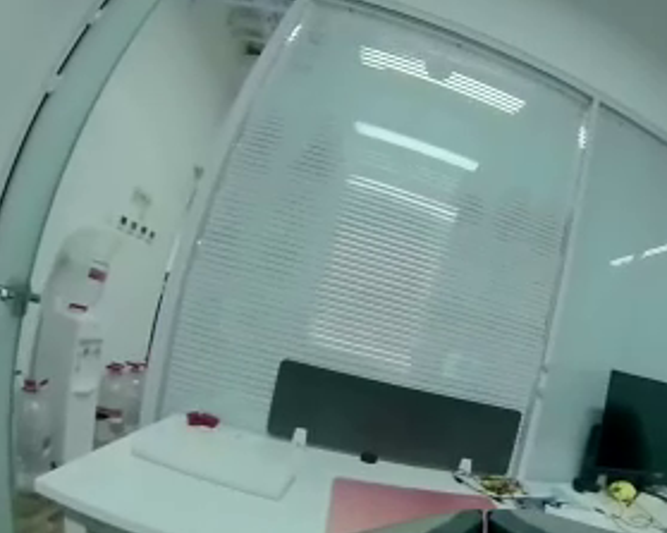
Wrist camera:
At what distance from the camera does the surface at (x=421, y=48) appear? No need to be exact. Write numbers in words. one hundred thirty-one centimetres
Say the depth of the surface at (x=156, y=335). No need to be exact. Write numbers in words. one hundred fourteen centimetres
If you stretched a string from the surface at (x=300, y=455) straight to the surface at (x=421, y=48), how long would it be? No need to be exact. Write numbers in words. one hundred forty-six centimetres
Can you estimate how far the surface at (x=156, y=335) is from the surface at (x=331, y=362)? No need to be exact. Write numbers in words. fifty-four centimetres
